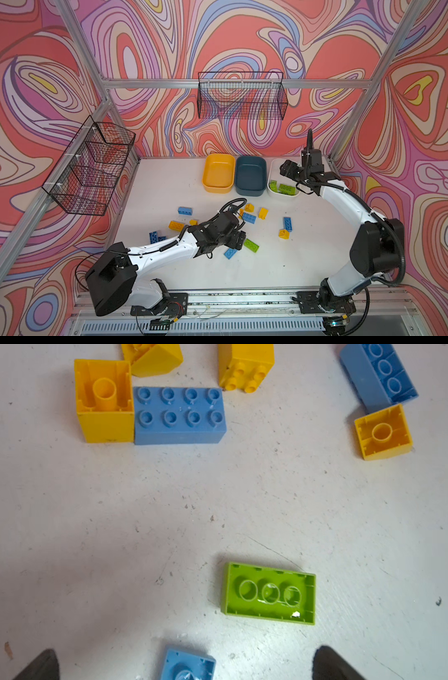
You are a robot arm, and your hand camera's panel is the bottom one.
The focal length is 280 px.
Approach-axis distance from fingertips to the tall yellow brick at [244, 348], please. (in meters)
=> 0.159
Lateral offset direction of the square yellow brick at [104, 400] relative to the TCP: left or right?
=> left
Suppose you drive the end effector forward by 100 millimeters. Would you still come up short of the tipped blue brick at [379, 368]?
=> Yes
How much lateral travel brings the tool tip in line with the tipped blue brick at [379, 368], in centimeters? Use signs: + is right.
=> +16.3
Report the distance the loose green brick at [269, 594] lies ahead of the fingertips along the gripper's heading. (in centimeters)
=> 8.5
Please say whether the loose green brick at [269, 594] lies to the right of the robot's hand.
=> Yes
